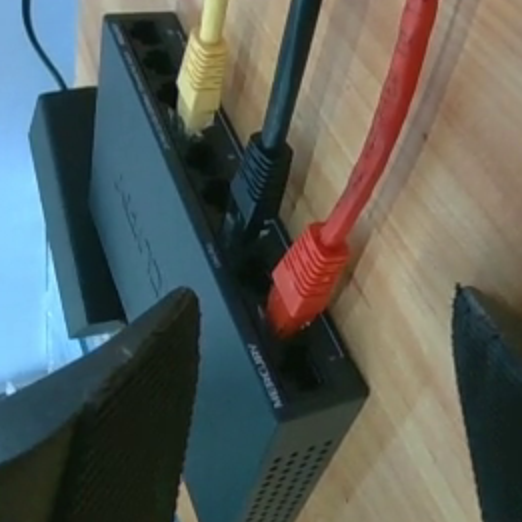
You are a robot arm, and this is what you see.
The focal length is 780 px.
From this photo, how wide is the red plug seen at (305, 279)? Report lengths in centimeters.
approximately 1.5 cm
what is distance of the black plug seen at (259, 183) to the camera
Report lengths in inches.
approximately 7.6 in
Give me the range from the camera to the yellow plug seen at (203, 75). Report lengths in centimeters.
approximately 21.6 cm
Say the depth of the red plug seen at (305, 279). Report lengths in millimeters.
approximately 179 mm
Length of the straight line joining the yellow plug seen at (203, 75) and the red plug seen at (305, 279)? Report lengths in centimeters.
approximately 7.1 cm
